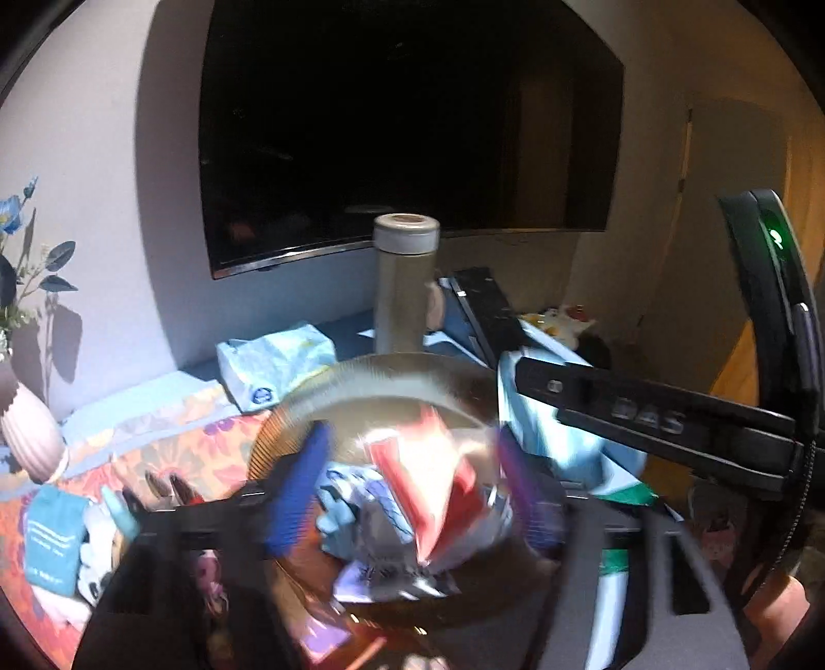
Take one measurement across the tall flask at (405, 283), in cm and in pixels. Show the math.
Physical size ≈ 6.3 cm
Endpoints: (377, 283), (432, 283)
Apparent size = 432 - 377 = 55 px
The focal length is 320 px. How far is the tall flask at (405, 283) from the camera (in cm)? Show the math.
Depth = focal length · physical size / apparent size = 320 · 6.3 / 55 = 36.7 cm
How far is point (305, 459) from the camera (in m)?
0.10
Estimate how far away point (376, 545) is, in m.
0.18
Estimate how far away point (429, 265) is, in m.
0.35
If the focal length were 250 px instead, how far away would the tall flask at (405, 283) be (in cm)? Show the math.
Depth = focal length · physical size / apparent size = 250 · 6.3 / 55 = 28.6 cm
